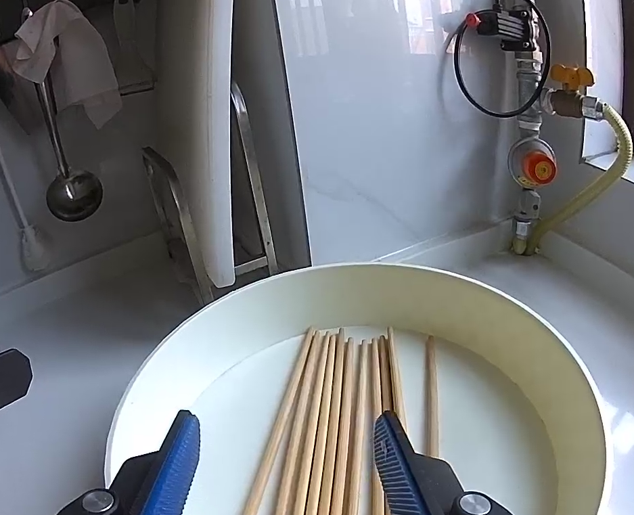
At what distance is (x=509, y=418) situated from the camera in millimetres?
253

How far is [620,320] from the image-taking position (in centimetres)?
36.3

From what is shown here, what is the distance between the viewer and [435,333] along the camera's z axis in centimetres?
33.2

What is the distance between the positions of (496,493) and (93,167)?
21.74 inches

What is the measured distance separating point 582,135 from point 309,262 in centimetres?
35.1

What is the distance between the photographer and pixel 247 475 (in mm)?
235

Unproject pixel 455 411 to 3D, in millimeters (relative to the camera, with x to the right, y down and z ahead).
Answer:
(98, 104, 266)

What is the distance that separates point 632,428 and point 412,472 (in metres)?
0.300

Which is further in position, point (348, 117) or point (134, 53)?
point (134, 53)

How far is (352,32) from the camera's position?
0.318m

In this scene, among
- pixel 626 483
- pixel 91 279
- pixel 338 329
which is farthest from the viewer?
pixel 91 279

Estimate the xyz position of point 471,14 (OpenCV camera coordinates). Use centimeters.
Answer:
(15.3, -24.5, 34.1)

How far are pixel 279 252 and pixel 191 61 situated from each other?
7.91 inches

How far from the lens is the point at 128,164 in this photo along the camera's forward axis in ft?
1.660

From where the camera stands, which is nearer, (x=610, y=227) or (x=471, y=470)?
(x=471, y=470)

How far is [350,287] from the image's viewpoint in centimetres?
34.3

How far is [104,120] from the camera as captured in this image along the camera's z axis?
416 mm
